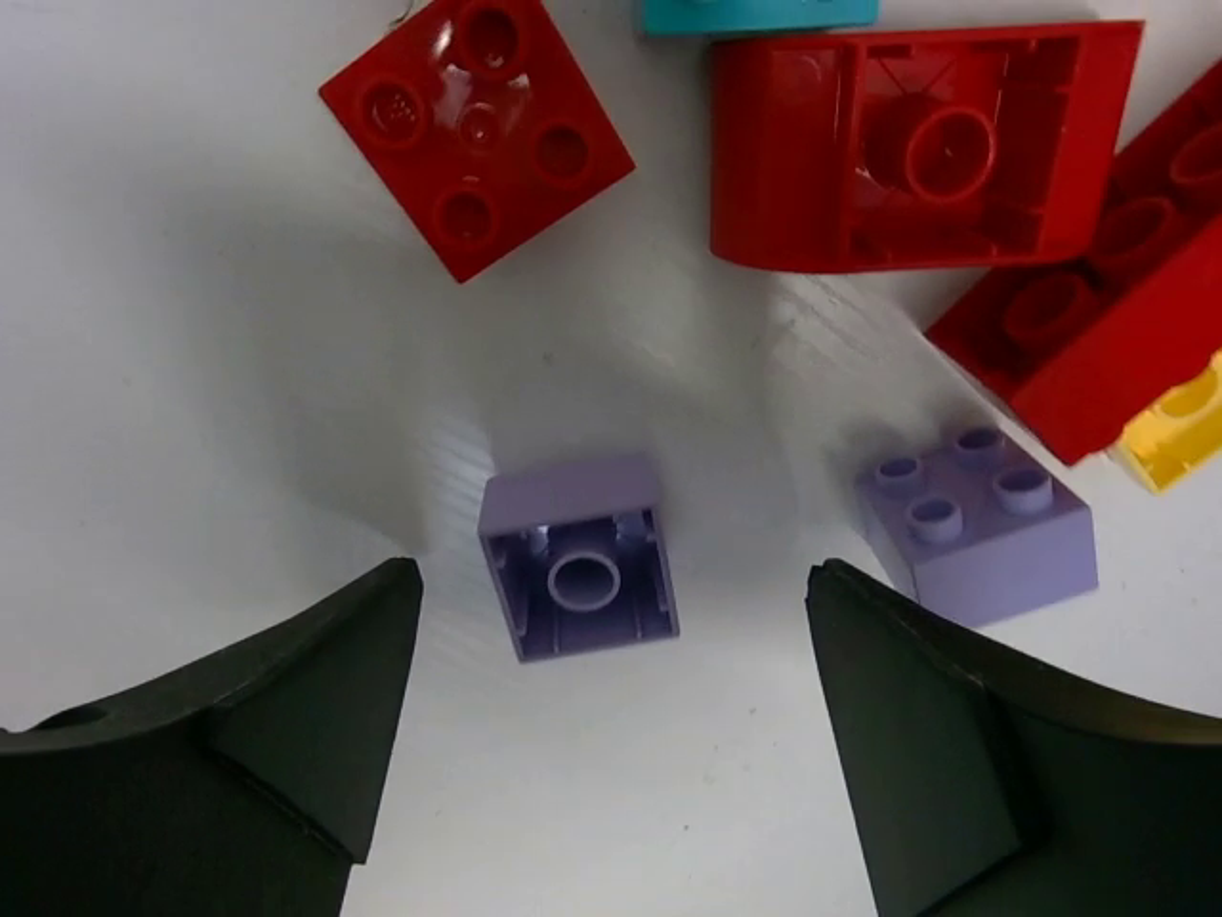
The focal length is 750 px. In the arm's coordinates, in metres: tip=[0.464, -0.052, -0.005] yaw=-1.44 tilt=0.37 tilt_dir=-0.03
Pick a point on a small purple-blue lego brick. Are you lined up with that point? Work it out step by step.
Small purple-blue lego brick: at (575, 549)
Where the gripper would land: (610, 577)
Error right in the picture: about -0.007 m
Error up in the picture: about 0.012 m
Picture right, in the arm's axes = (cos(yaw), sin(yaw)) = (cos(-1.44), sin(-1.44)) = (0.130, -0.991)
Picture up, in the arm's axes = (-sin(yaw), cos(yaw)) = (0.991, 0.130)
Move = error right * picture right + error up * picture up = -0.007 * (0.130, -0.991) + 0.012 * (0.991, 0.130) = (0.011, 0.008) m
Goal = tip + move = (0.464, -0.052) + (0.011, 0.008) = (0.475, -0.044) m
Distance to move = sqrt(0.011^2 + 0.008^2) = 0.014 m
Lined up (within 0.02 m)? 0.014 < 0.02, so yes
